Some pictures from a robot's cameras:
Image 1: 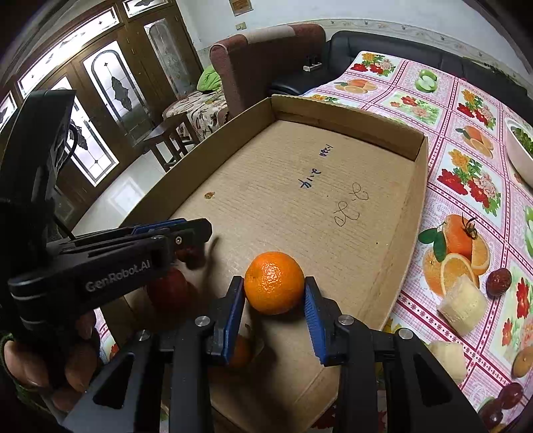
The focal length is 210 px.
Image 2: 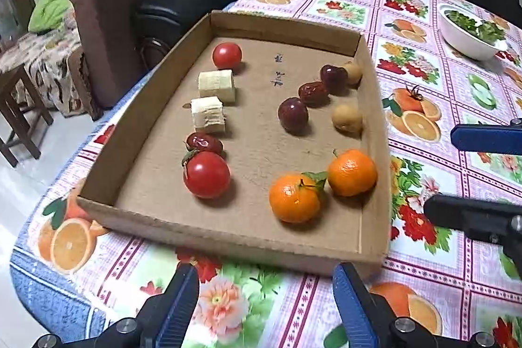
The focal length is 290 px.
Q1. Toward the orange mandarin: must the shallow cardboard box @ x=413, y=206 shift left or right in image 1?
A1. Left

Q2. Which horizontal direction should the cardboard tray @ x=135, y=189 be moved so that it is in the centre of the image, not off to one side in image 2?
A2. Right

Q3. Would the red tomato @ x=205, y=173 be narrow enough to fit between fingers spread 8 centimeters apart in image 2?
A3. Yes

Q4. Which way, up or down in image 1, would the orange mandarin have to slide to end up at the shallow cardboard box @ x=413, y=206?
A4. Up

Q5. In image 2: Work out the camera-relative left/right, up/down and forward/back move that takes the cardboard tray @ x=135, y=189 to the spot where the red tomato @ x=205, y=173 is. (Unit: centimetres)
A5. Right 6.5 centimeters / up 1.1 centimeters / back 2.5 centimeters

